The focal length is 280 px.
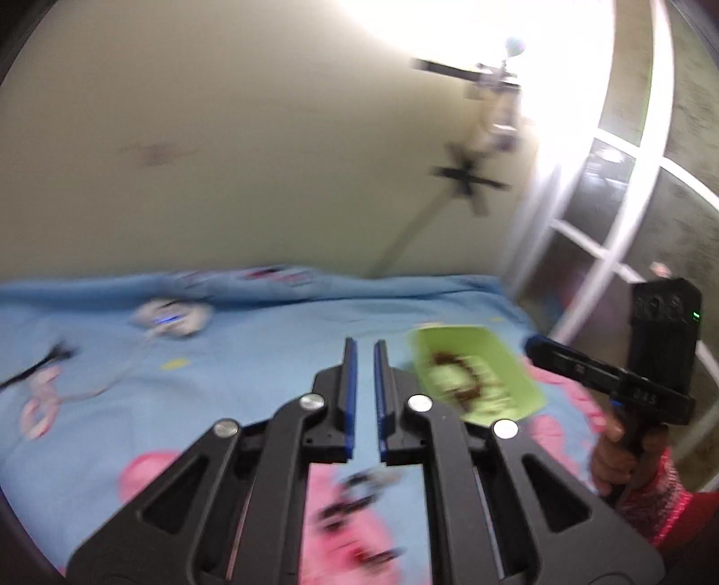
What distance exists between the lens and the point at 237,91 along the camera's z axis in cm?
23.2

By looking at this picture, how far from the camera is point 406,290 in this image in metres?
0.49

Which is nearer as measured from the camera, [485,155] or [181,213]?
[181,213]

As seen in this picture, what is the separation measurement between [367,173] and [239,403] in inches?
13.44

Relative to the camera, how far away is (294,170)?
328mm

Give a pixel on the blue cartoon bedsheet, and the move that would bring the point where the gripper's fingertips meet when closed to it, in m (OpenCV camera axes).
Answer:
(252,355), offset (-0.132, 0.051, 0.175)

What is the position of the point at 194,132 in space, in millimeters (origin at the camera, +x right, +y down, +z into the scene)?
(-191, -171, 236)

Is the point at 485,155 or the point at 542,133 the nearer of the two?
the point at 485,155

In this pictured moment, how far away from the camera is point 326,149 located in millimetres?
329

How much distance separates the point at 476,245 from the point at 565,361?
0.50 metres

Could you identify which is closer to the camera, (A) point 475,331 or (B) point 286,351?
(B) point 286,351

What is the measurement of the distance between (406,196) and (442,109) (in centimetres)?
16.1

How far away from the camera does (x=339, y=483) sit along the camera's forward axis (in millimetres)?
208

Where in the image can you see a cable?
[172,317]

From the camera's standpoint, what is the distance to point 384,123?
0.34m

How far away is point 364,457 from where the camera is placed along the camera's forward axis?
0.24 m

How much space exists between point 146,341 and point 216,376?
0.11 metres

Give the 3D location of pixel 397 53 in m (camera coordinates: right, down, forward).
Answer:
(0.048, -0.315, 0.278)

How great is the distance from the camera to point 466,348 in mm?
413
